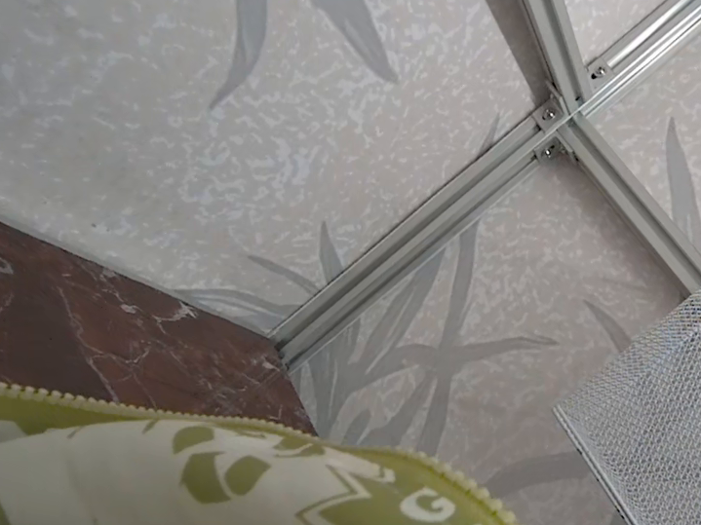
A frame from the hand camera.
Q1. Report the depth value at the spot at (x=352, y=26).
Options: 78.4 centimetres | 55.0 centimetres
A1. 55.0 centimetres

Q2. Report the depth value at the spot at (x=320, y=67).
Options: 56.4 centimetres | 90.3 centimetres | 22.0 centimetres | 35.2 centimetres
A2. 56.4 centimetres

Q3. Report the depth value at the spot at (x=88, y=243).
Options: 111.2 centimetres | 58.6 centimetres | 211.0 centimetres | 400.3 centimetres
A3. 58.6 centimetres

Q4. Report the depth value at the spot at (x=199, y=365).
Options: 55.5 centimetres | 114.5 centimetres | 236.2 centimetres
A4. 55.5 centimetres

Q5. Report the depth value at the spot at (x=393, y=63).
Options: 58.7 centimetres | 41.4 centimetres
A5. 58.7 centimetres

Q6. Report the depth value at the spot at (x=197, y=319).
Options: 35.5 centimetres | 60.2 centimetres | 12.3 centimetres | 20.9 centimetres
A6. 60.2 centimetres

